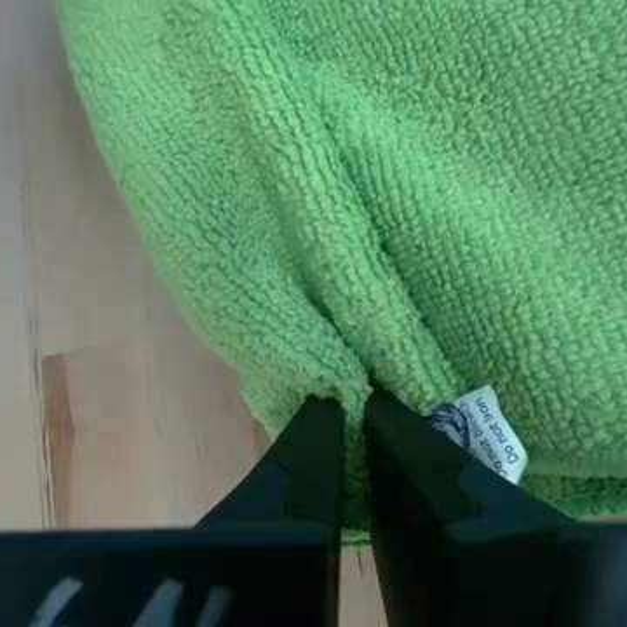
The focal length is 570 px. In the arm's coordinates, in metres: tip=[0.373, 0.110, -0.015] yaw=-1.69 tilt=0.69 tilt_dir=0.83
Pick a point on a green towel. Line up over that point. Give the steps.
Green towel: pixel (504, 194)
Going straight down, the gripper lands at: (356, 412)
Offset right in the image ≈ 0.026 m
Offset up in the image ≈ 0.039 m
Image right, in the arm's axes = (cos(yaw), sin(yaw)) = (cos(-1.69), sin(-1.69)) = (-0.119, -0.993)
Image up, in the arm's axes = (-sin(yaw), cos(yaw)) = (0.993, -0.119)
Move = offset right · image right + offset up · image up = 0.026 · (-0.119, -0.993) + 0.039 · (0.993, -0.119) = (0.036, -0.030) m
New position = tip + move = (0.373, 0.110) + (0.036, -0.030) = (0.409, 0.080) m
Distance to move = √(0.036² + (-0.030)²) = 0.047 m
Lined up before moving (within 0.02 m)? 0.047 ≥ 0.02, so no
